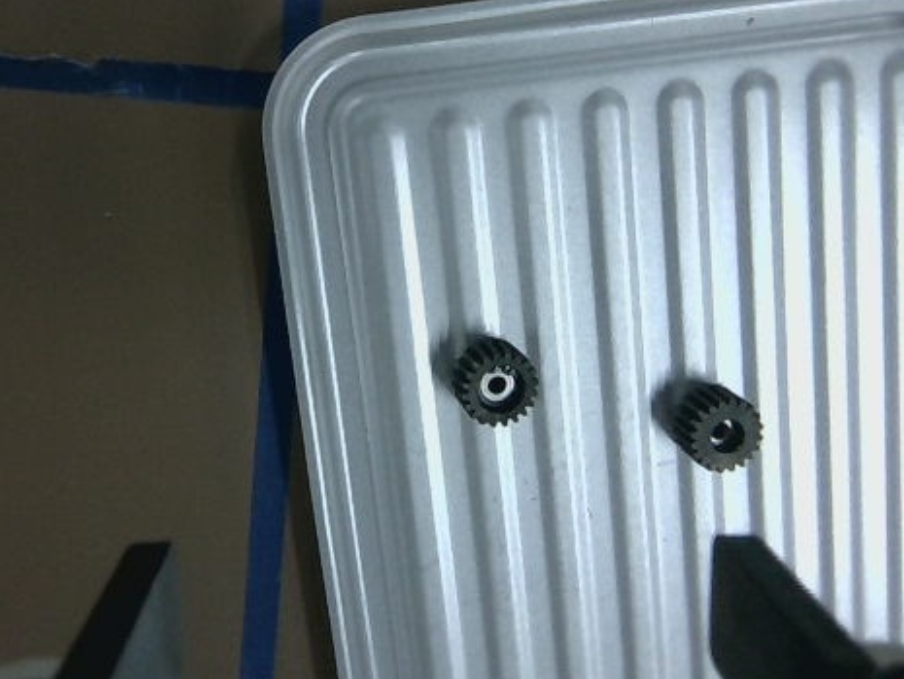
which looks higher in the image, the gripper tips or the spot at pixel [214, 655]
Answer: The gripper tips.
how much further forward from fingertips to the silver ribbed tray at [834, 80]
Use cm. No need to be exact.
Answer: About 9 cm.
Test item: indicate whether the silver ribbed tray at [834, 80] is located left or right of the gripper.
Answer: Right.
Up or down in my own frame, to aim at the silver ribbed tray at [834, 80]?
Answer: Up.
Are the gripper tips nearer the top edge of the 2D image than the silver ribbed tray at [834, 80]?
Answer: No.
